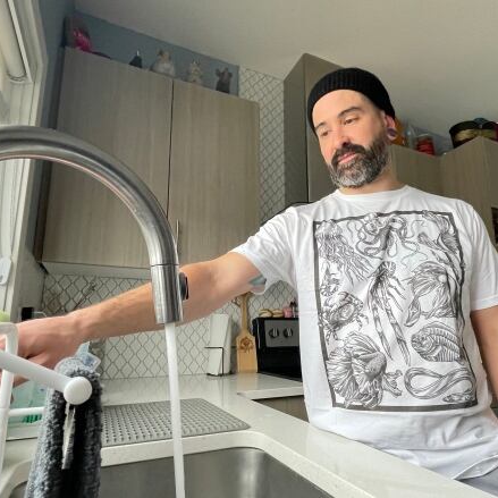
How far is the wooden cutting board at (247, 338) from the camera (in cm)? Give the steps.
Edge pixels: (243, 295), (247, 373)
Real span ≈ 38.5 cm
Span in the image = √((247 − 243)² + (373 − 295)²) = 78 px
Focal length ≈ 400 px
Depth = focal length × real span / span in the image = 400 × 38.5 / 78 = 197.4 cm
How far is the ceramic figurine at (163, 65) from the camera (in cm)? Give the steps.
Edge pixels: (163, 49), (164, 75)
Real span ≈ 12.2 cm
Span in the image = √((164 − 163)² + (75 − 49)²) = 26 px
Depth = focal length × real span / span in the image = 400 × 12.2 / 26 = 187.7 cm
